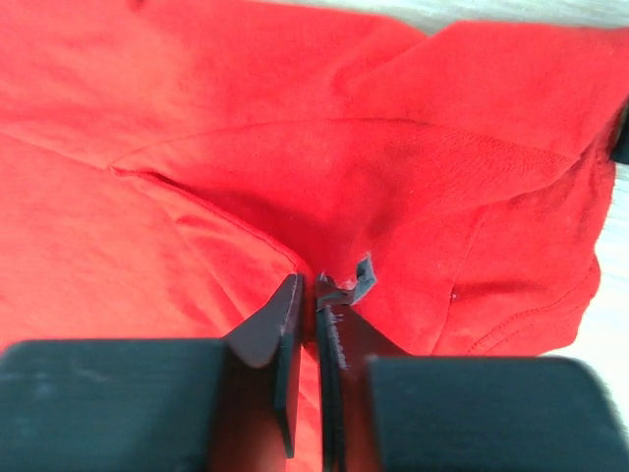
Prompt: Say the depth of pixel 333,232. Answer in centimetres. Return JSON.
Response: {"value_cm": 18.5}

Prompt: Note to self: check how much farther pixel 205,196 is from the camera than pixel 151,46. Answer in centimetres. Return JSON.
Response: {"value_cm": 2.8}

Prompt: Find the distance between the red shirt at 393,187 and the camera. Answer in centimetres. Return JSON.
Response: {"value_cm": 16.9}

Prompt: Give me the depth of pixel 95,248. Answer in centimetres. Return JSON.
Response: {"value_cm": 22.3}

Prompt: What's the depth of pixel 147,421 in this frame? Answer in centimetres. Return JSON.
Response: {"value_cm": 3.0}

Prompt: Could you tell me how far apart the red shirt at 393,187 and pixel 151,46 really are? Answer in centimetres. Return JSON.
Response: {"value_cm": 12.2}

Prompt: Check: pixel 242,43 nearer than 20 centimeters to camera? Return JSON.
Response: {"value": true}

